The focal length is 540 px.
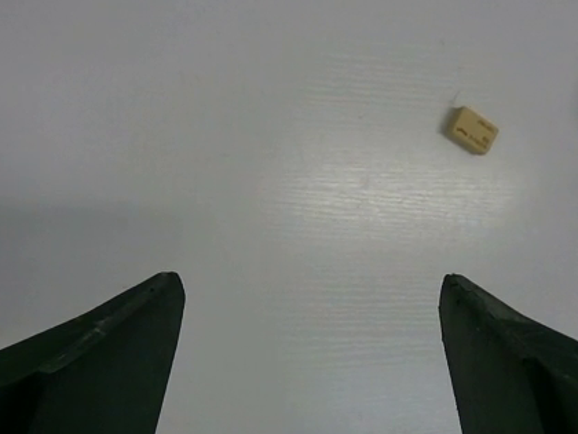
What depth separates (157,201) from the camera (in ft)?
1.127

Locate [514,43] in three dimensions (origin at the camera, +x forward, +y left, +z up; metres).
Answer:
(0.382, -0.165, 0.127)

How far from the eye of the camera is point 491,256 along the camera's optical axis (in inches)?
15.41

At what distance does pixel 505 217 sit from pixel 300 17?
0.205m

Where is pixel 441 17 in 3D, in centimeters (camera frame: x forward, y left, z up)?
(37.0, -10.6, 14.0)

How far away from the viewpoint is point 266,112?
13.86 inches

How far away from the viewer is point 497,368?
0.318 feet

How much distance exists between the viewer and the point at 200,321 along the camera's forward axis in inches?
13.95

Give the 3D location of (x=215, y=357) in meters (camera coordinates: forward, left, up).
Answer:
(0.358, 0.048, -0.093)

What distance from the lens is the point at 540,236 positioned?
39.8cm

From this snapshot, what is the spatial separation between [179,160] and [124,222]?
0.051m

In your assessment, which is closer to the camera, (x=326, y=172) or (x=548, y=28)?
(x=326, y=172)

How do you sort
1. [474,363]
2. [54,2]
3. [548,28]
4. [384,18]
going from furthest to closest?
[548,28], [384,18], [54,2], [474,363]

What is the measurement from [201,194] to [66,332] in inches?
9.77

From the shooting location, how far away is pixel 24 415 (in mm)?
77

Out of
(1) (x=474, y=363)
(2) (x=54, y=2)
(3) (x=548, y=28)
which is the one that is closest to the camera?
(1) (x=474, y=363)

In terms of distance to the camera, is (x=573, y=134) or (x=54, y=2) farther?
(x=573, y=134)

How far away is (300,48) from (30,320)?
0.782 ft

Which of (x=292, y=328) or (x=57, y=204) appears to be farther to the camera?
(x=292, y=328)

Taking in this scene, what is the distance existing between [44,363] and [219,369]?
282 mm

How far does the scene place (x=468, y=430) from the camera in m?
0.119

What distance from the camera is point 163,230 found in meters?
0.345

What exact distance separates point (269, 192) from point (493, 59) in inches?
7.45
